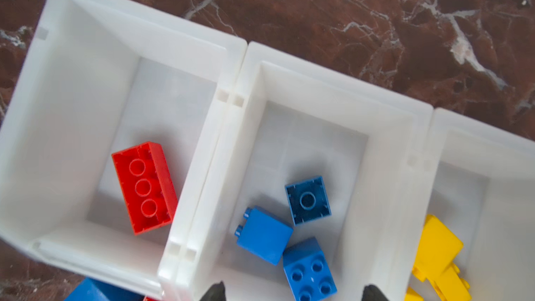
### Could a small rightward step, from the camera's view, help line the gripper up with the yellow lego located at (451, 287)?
yes

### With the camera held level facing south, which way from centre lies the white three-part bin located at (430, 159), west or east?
west

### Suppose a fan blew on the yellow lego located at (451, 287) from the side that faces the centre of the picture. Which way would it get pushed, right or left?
right

